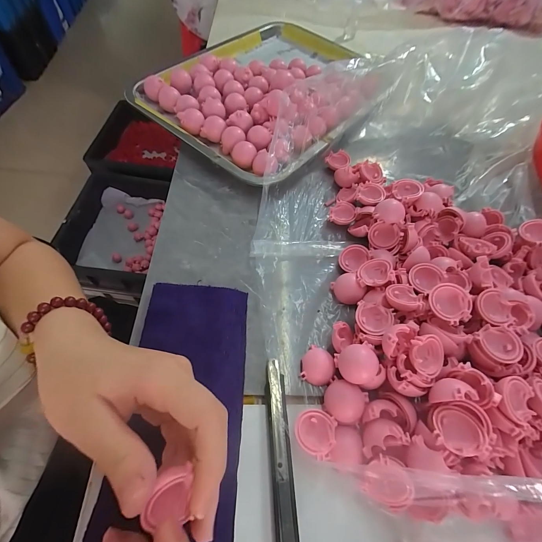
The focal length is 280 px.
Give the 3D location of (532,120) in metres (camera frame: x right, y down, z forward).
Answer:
(0.322, -0.185, 0.346)

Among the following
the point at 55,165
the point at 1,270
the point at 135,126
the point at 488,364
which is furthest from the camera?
the point at 55,165

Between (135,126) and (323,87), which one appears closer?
(323,87)

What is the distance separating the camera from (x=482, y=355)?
0.702ft

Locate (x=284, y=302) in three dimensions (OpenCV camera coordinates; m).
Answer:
(0.013, 0.030, 0.261)

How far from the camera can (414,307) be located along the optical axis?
0.230 m

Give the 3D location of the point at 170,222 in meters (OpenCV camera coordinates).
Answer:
(-0.106, -0.051, 0.297)

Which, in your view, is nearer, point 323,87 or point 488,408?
point 488,408

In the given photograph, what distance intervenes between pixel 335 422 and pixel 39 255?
1.041 ft

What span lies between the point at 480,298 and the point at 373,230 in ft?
0.353

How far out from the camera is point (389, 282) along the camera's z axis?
0.248 meters

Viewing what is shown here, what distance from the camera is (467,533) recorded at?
0.180 m

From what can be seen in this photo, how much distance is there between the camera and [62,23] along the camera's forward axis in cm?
157.1

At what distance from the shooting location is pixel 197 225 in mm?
296

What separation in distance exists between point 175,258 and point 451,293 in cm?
24.5

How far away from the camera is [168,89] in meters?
0.365

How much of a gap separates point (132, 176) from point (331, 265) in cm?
96.8

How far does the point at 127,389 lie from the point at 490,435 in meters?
0.219

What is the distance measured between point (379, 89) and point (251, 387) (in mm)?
392

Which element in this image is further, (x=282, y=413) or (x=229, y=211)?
(x=229, y=211)

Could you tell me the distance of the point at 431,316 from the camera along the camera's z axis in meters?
0.233

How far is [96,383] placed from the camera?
14.9 cm

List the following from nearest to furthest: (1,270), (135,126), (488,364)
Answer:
(488,364), (1,270), (135,126)
